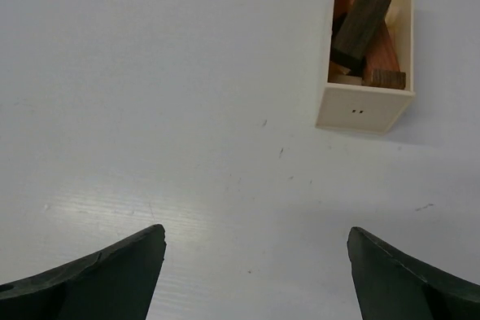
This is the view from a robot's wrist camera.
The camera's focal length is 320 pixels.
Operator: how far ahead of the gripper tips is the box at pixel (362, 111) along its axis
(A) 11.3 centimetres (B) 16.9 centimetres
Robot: (B) 16.9 centimetres
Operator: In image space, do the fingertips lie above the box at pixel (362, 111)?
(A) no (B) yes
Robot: (A) no
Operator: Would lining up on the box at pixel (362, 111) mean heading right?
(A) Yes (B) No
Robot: (A) Yes
